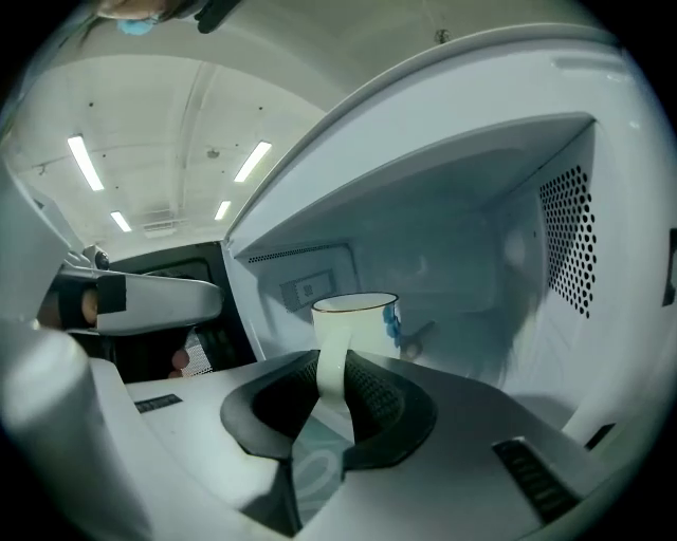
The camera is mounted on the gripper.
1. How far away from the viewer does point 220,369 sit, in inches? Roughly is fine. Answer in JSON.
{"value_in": 7}
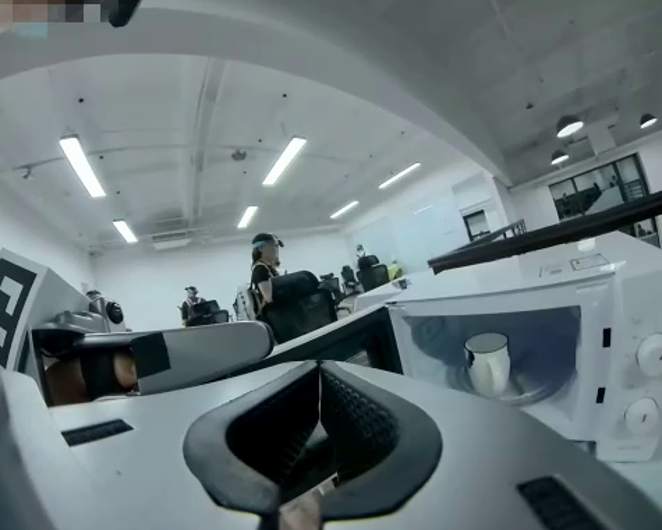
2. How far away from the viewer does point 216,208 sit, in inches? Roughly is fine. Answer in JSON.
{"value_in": 186}
